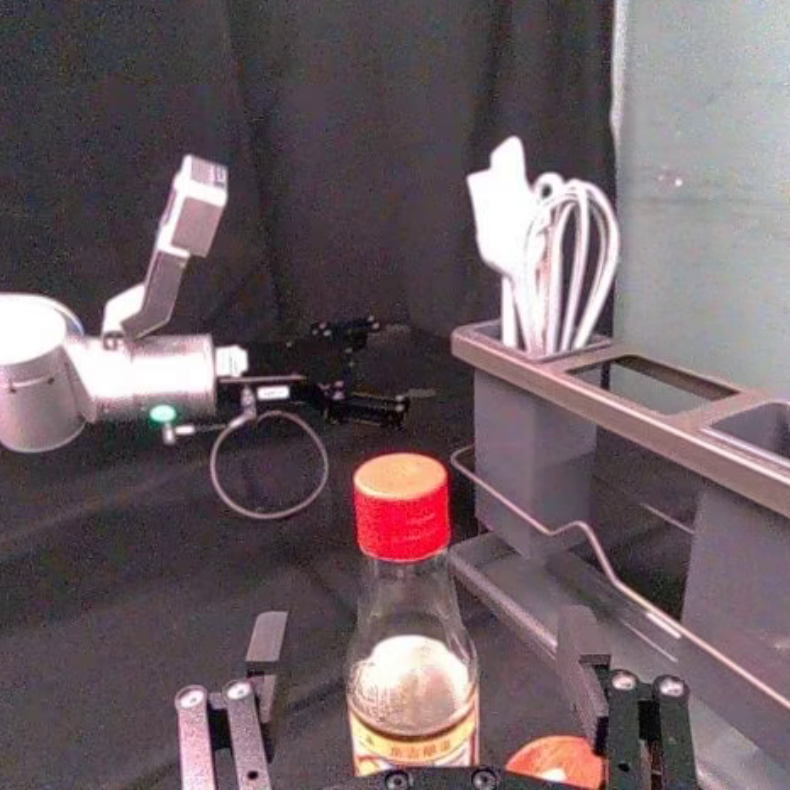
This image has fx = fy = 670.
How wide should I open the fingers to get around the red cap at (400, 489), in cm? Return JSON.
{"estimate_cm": 2.7}
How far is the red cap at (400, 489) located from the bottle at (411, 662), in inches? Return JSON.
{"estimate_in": 2.4}
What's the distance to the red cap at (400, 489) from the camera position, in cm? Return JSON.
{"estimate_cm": 19.9}
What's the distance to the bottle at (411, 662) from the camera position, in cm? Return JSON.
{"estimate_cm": 21.4}
